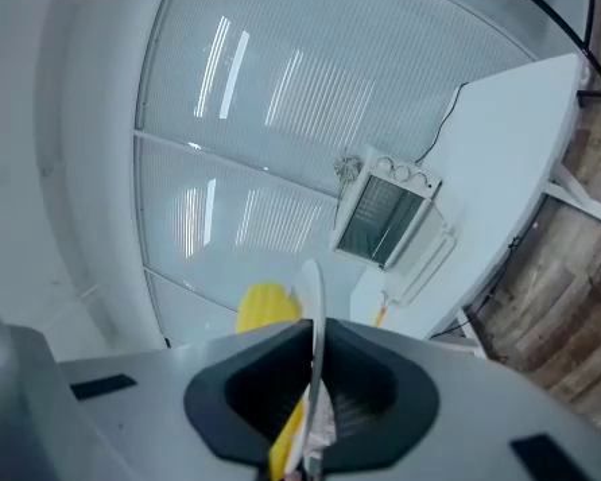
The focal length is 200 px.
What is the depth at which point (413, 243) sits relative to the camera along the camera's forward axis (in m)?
0.664

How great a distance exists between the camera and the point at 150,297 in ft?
6.062

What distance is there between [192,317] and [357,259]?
1.776m

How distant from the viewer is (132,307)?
2.119m

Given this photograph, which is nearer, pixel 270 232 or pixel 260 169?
pixel 260 169

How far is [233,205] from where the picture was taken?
1106 millimetres

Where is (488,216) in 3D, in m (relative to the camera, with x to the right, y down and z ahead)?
(0.415, -0.044, 0.345)

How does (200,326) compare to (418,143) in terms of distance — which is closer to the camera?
(418,143)

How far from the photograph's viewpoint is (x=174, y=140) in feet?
3.245

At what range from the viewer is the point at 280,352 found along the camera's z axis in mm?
80

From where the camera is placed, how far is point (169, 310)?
189.3cm

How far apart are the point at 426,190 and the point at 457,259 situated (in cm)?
26.7

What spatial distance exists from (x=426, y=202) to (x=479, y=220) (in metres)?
0.246

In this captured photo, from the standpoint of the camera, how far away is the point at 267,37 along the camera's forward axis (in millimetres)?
649

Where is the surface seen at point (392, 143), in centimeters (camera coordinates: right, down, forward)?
(40.5, -42.3, 77.9)

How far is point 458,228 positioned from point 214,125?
3.666 feet

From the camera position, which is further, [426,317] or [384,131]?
[384,131]

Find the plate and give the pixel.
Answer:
(313, 333)
